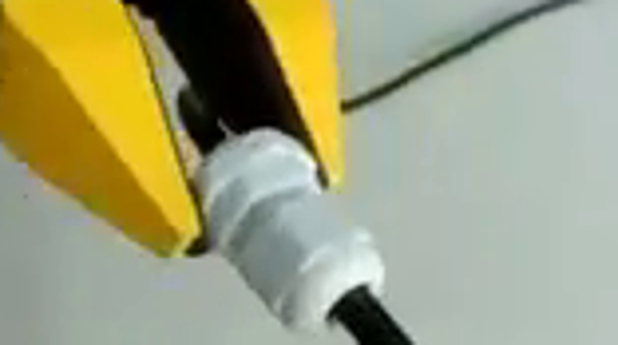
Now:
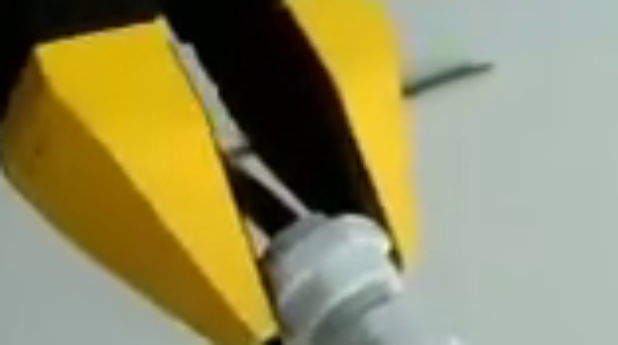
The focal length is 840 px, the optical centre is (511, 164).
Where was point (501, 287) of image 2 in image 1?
[582, 242]
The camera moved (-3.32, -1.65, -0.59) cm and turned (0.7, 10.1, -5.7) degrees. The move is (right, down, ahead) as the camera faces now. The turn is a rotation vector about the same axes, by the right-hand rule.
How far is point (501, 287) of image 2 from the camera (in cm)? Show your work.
In image 1: (582, 242)
Lens distortion: small
Without the rotation = (582, 242) rotated by (-0.7, -10.1, 5.7) degrees = (425, 252)
Parallax in x = 425 - 501 = -76 px
Pixels from centre = 425 - 511 = -86 px
Depth = (focal length · move right - pixels from centre · move ahead) / parallax = (840 · (-3.32) - (-86) · (-0.59)) / (-76) = (-2788.8 - 50.74) / (-76) = -2839.54 / (-76) = 37.4 cm
